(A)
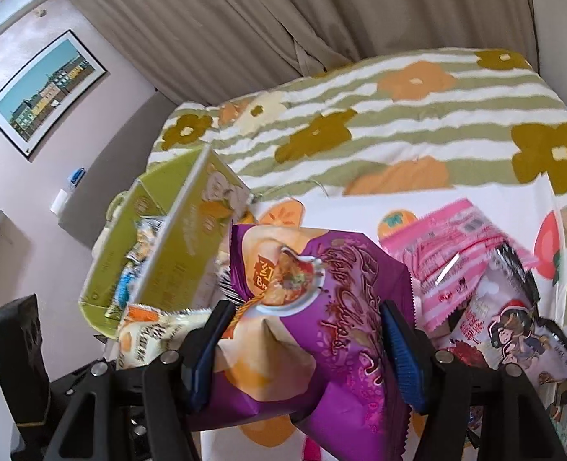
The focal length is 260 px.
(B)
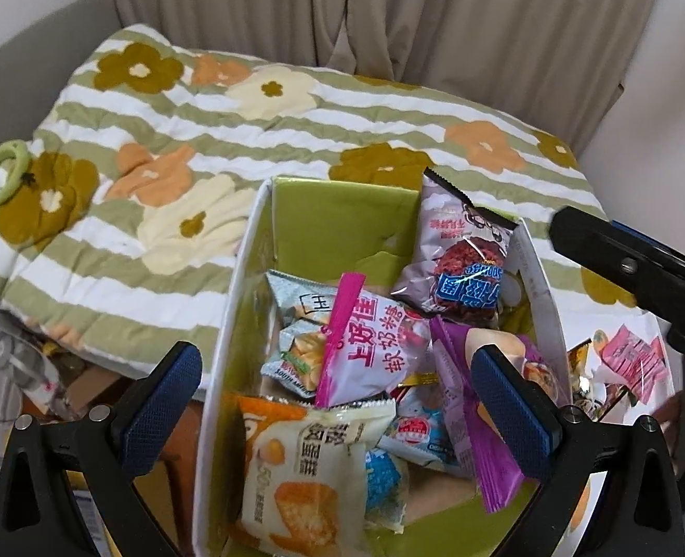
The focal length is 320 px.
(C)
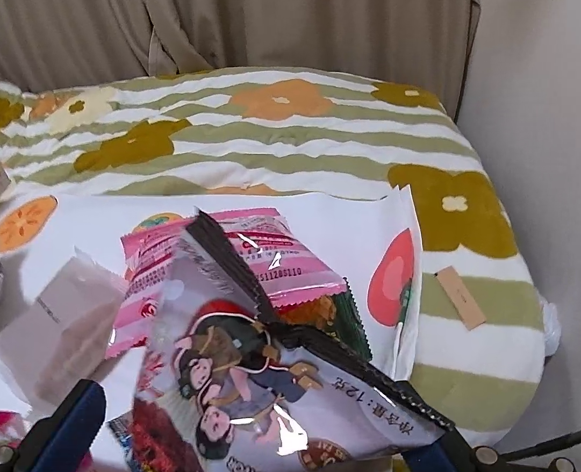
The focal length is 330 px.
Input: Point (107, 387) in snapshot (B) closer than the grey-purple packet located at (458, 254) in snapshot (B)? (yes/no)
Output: no
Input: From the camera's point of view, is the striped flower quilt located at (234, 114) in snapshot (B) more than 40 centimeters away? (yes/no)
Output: yes
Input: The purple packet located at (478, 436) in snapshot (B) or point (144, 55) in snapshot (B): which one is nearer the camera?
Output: the purple packet located at (478, 436) in snapshot (B)
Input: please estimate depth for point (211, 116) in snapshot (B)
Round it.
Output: 77 centimeters
